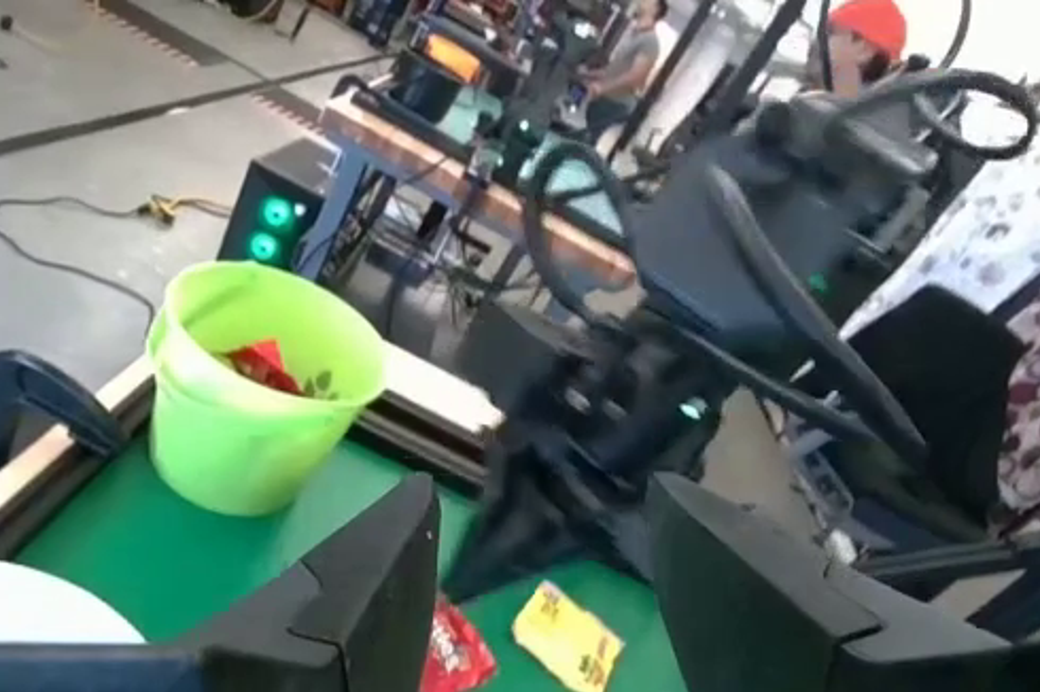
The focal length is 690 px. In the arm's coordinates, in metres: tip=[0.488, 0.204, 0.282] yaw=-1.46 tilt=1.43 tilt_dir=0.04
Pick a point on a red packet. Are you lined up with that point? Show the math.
Red packet: at (463, 667)
Spot straight below the gripper: below the image
Gap right in the image ≈ 0.106 m
Gap up in the image ≈ 0.211 m
Image right, in the arm's axes = (cos(yaw), sin(yaw)) = (cos(-1.46), sin(-1.46)) = (0.111, -0.994)
Image up, in the arm's axes = (-sin(yaw), cos(yaw)) = (0.994, 0.111)
Move = gap right * image right + gap up * image up = 0.106 * (0.111, -0.994) + 0.211 * (0.994, 0.111) = (0.222, -0.082) m
Goal = tip + move = (0.488, 0.204) + (0.222, -0.082) = (0.710, 0.122) m
Length of the move = sqrt(0.222^2 + (-0.082)^2) = 0.237 m
Lined up (within 0.02 m)? 0.237 >= 0.02, so no
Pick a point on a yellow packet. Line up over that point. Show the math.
Yellow packet: at (561, 633)
Spot straight below the gripper: below the image
Gap right in the image ≈ 0.184 m
Gap up in the image ≈ 0.268 m
Image right, in the arm's axes = (cos(yaw), sin(yaw)) = (cos(-1.46), sin(-1.46)) = (0.111, -0.994)
Image up, in the arm's axes = (-sin(yaw), cos(yaw)) = (0.994, 0.111)
Move = gap right * image right + gap up * image up = 0.184 * (0.111, -0.994) + 0.268 * (0.994, 0.111) = (0.287, -0.153) m
Goal = tip + move = (0.488, 0.204) + (0.287, -0.153) = (0.775, 0.051) m
Length of the move = sqrt(0.287^2 + (-0.153)^2) = 0.325 m
Lined up before the move (within 0.02 m)? 0.325 >= 0.02, so no
